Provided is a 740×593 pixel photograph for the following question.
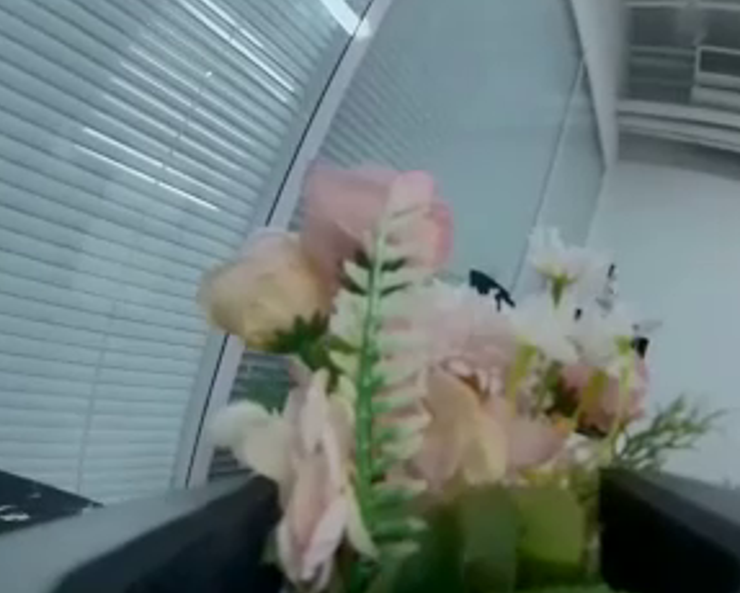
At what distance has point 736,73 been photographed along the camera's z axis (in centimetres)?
162.2

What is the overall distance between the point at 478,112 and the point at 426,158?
0.854 feet

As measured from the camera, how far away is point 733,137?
1.731 meters

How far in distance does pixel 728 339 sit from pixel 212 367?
109.26 inches

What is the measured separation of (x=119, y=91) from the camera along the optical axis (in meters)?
0.396

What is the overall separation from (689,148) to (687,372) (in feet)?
5.436

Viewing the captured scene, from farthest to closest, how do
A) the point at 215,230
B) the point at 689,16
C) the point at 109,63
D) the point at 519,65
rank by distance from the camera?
the point at 689,16 → the point at 519,65 → the point at 215,230 → the point at 109,63

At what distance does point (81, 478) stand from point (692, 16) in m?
3.268

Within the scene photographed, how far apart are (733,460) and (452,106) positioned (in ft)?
8.570

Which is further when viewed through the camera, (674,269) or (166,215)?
(674,269)

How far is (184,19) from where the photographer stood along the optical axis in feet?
1.365

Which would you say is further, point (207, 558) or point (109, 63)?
point (109, 63)

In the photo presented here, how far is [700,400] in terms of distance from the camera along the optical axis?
184.7 cm

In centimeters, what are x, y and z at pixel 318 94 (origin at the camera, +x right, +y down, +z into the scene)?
(-9.0, -32.9, 59.3)

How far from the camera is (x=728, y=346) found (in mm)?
1823

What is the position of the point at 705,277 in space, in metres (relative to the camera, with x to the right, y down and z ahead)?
(2.161, -0.123, 1.974)

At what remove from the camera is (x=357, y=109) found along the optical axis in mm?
655

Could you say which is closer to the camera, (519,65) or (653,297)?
(519,65)

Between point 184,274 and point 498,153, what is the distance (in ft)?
3.087

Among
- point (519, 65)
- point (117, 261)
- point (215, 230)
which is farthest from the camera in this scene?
point (519, 65)

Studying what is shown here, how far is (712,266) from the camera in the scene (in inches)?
77.22

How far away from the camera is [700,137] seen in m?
1.893

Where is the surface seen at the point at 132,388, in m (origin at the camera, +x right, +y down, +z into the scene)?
(-0.337, 0.128, 0.510)
